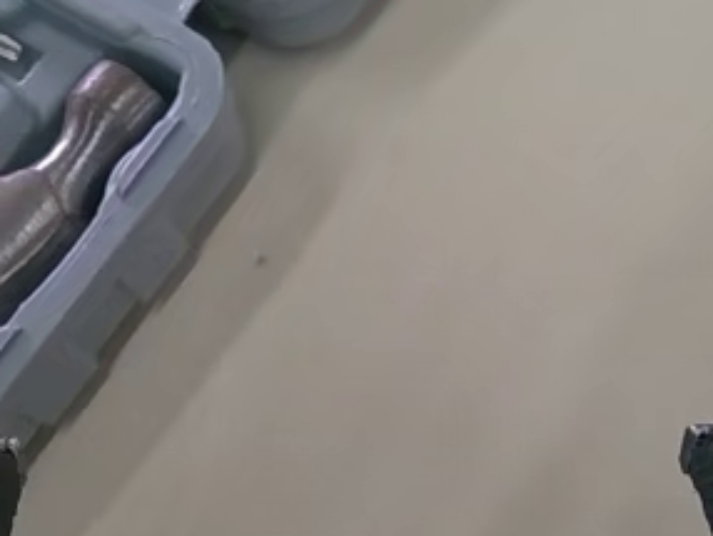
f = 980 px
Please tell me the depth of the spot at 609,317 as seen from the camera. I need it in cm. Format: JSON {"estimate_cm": 15.0}
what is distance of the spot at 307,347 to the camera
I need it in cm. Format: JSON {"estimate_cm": 15.9}
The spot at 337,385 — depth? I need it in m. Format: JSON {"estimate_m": 0.155}
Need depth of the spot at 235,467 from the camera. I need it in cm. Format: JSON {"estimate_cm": 15.3}
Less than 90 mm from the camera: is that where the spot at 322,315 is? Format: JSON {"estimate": false}
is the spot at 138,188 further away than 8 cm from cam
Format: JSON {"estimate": true}
